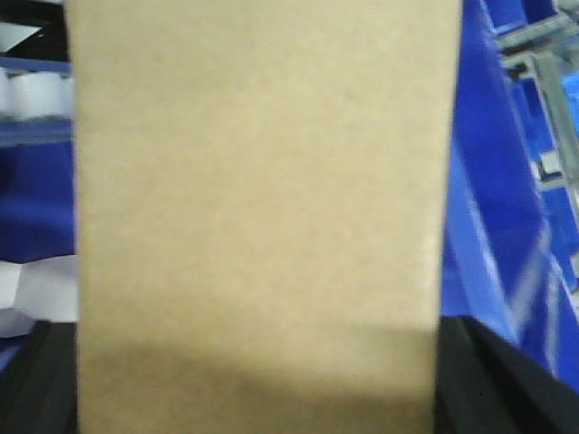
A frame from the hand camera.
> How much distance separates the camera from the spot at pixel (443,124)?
Roughly 8.8 cm.
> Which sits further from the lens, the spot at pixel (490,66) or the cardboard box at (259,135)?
The spot at pixel (490,66) is more distant.
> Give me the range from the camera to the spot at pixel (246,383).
About 8.8 cm.
